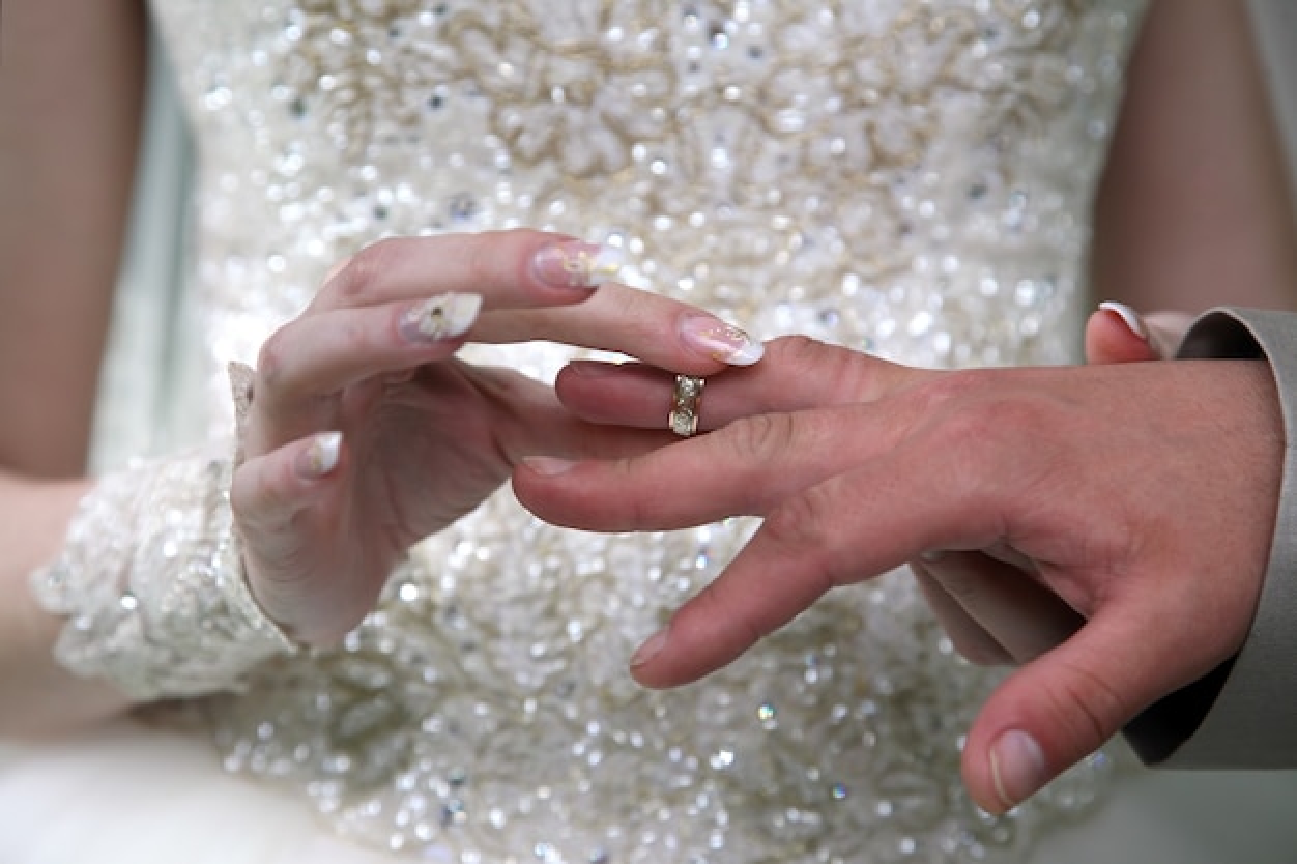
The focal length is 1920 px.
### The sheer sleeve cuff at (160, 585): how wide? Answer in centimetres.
6.2

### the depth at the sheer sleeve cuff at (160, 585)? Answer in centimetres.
49.8

